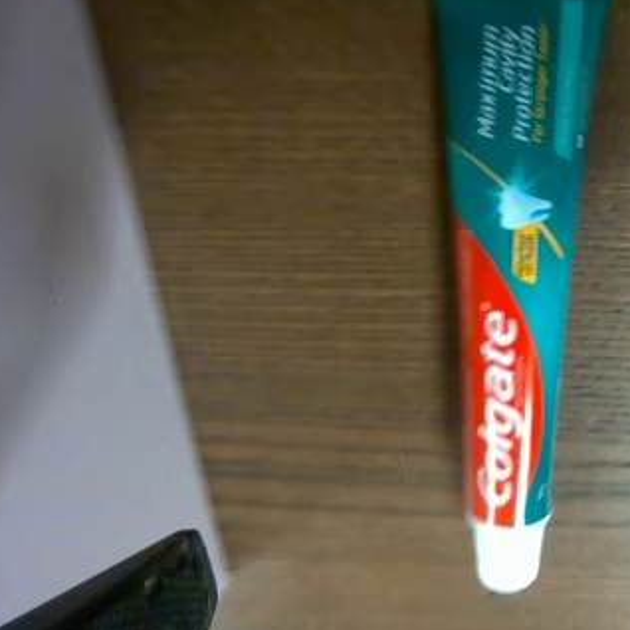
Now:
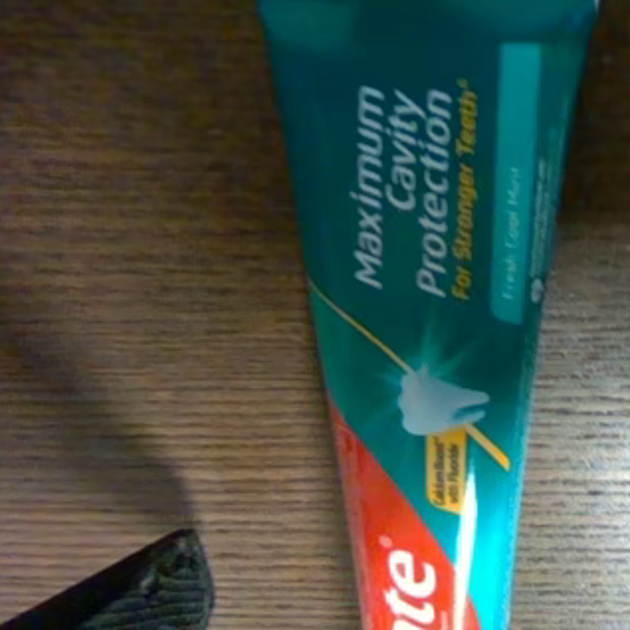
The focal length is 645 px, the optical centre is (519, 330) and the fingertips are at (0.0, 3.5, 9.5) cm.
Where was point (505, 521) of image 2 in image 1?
[561, 294]
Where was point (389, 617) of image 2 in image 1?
[483, 363]
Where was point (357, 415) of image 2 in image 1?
[472, 219]
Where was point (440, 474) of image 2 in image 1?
[521, 255]
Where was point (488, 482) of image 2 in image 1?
[551, 264]
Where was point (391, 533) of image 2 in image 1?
[489, 300]
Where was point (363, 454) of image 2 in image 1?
[475, 246]
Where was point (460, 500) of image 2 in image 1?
[533, 273]
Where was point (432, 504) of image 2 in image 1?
[516, 277]
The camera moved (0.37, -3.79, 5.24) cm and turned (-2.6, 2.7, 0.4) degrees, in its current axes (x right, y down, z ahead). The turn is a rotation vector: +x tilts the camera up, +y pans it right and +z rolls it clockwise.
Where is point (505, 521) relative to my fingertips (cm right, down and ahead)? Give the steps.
In image 1: (561, 294)
Lens distortion: small
Without the rotation = (561, 294) rotated by (2.6, -2.7, -0.4) degrees = (530, 264)
Parallax in y = 264 - 521 = -257 px
Pixels from centre = 264 - 330 = -66 px
Depth = (focal length * move down - pixels from centre * move ahead) / parallax = (645 * (-3.79) - (-66) * 5.24) / (-257) = (-2444.55 - (-345.84)) / (-257) = -2098.71 / (-257) = 8.2 cm
Right of the camera = (x - centre x) * depth / focal length = (505 - 519) * 8.2 / 645 = -0.2 cm
Down from the camera = (y - centre y) * depth / focal length = (521 - 330) * 8.2 / 645 = 2.4 cm
From the fingertips = (right, down, depth) - fingertips = (-0.2, 2.4, 8.2) - (0.0, 3.5, 9.5) = (-0.2, -1.1, -1.3) cm
Between the fingers? maybe
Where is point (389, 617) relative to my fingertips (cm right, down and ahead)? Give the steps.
In image 1: (483, 363)
Lens distortion: small
Without the rotation = (483, 363) rotated by (2.6, -2.7, -0.4) degrees = (453, 334)
Parallax in y = 334 - 617 = -283 px
Pixels from centre = 334 - 330 = 4 px
Depth = (focal length * move down - pixels from centre * move ahead) / parallax = (645 * (-3.79) - 4 * 5.24) / (-283) = (-2444.55 - 20.96) / (-283) = -2465.51 / (-283) = 8.7 cm
Right of the camera = (x - centre x) * depth / focal length = (389 - 519) * 8.7 / 645 = -1.8 cm
Down from the camera = (y - centre y) * depth / focal length = (617 - 330) * 8.7 / 645 = 3.9 cm
From the fingertips = (right, down, depth) - fingertips = (-1.8, 3.9, 8.7) - (0.0, 3.5, 9.5) = (-1.8, 0.4, -0.8) cm
Between the fingers? yes
